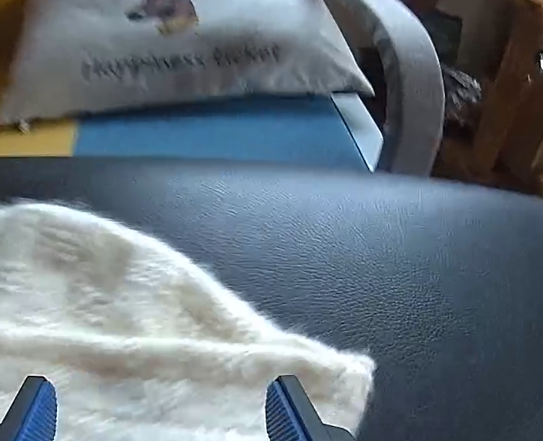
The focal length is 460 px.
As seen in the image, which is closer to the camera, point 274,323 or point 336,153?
point 274,323

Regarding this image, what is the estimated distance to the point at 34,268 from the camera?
0.17m

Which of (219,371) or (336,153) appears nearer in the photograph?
(219,371)

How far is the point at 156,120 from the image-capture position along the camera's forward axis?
610mm

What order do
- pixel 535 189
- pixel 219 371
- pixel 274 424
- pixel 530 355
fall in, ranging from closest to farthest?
1. pixel 274 424
2. pixel 219 371
3. pixel 530 355
4. pixel 535 189

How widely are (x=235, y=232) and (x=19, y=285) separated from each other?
10.3 centimetres

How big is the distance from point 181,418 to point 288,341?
0.05 metres

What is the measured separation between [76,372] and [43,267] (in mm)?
54

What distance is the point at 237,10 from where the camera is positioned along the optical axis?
24.68 inches

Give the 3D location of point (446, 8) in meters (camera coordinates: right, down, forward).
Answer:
(0.500, -0.565, 1.089)

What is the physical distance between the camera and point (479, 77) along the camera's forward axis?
1.09 meters

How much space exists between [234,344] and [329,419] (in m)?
0.04

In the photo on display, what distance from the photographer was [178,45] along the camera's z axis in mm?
605

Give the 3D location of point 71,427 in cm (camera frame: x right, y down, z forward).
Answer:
(-6.2, 6.7, 12.7)

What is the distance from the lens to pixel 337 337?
0.19 meters

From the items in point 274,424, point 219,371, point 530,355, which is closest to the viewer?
point 274,424

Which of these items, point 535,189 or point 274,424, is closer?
point 274,424

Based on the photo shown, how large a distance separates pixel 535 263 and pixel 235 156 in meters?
0.40

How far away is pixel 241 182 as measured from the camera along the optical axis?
248 mm

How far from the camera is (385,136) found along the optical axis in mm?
521

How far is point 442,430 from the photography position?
0.17 meters

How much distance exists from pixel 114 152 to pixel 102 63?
144 mm

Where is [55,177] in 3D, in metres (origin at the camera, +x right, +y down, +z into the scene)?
(-0.120, -0.026, 0.239)
